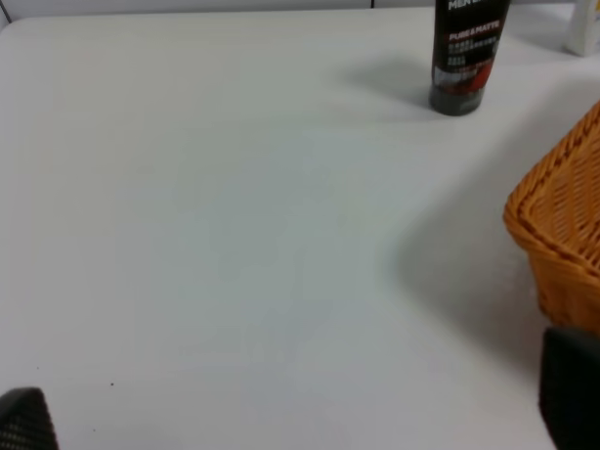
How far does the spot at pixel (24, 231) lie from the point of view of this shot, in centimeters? 49.5 cm
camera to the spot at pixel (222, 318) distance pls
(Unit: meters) 0.434 m
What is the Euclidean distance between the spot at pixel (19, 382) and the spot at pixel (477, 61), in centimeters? 44.9 cm
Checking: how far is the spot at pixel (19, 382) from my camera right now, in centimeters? 40.8 cm
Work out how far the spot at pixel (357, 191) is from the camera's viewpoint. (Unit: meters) 0.512 m
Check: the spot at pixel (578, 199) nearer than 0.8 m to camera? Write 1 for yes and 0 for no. 1
